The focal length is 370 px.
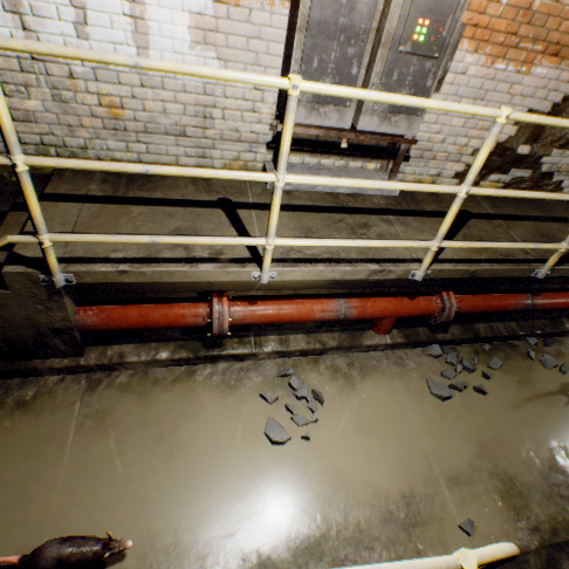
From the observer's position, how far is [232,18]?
8.75ft

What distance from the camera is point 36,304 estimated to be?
2495mm

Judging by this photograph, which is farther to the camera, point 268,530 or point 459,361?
point 459,361

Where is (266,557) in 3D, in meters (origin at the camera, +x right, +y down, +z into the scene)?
(-0.09, 1.60, 2.31)

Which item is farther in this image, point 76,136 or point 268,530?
point 76,136

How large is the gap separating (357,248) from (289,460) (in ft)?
5.37

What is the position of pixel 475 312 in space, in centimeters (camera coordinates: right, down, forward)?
(184, 26, 347)

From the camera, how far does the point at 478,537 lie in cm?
250

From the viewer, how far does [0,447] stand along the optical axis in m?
2.56

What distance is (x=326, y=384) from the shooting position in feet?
10.4

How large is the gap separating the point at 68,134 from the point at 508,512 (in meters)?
4.41

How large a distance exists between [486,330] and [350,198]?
1.95 metres

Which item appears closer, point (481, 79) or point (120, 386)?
point (120, 386)

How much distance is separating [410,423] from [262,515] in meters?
1.33

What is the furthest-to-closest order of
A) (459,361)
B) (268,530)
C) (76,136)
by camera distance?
(459,361) → (76,136) → (268,530)

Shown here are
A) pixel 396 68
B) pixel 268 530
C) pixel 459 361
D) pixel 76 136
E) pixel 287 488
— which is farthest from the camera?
pixel 459 361

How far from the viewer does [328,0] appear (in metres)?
2.41

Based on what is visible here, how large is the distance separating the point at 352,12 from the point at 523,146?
8.37 ft

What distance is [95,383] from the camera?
293 centimetres

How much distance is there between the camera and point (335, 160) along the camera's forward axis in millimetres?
3639

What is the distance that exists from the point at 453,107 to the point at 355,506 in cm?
256

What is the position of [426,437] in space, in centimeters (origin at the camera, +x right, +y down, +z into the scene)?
(114, 121, 296)

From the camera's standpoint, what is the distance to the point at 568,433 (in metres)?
3.15
